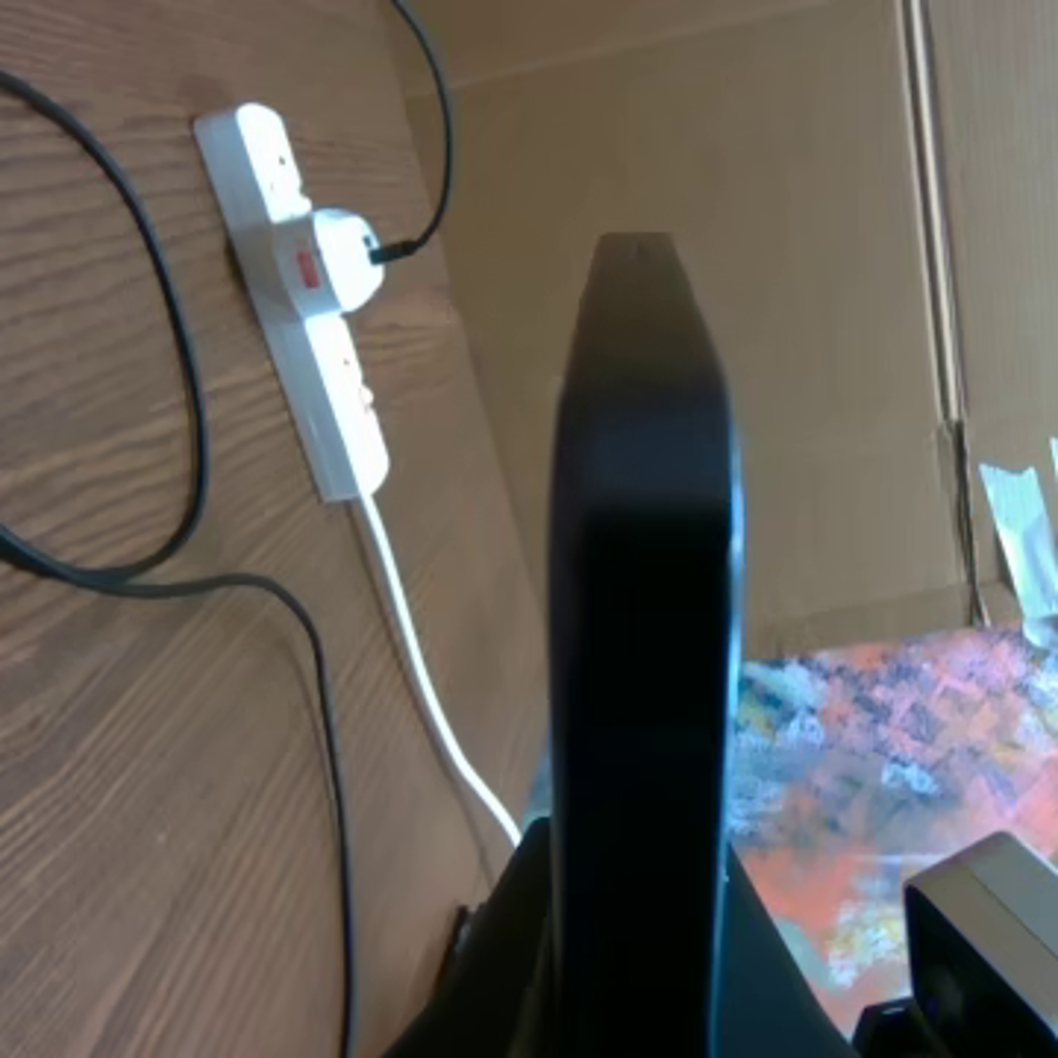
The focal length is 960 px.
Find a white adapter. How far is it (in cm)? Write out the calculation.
Position in the image: (304, 248)
Edge pixels: (256, 105), (385, 473)
Size in pixels = sqrt((385 - 256)^2 + (473 - 105)^2) = 390 px
True size ≈ 20.3 cm
Distance from the camera = focal length * true size / size in pixels = 960 * 20.3 / 390 = 50.0 cm
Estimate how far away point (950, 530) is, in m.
0.934
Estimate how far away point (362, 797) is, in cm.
51.7
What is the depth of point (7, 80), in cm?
33.5
